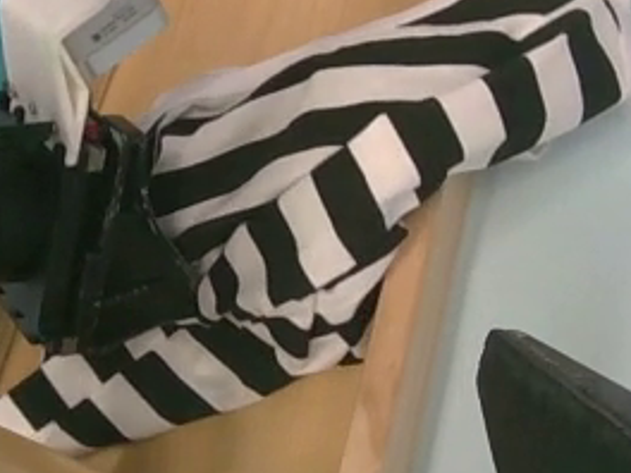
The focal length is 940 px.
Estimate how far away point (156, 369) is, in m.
0.426
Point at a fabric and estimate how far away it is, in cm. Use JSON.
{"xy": [295, 166], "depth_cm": 38.0}
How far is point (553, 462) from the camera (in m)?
0.117
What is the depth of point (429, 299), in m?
0.399
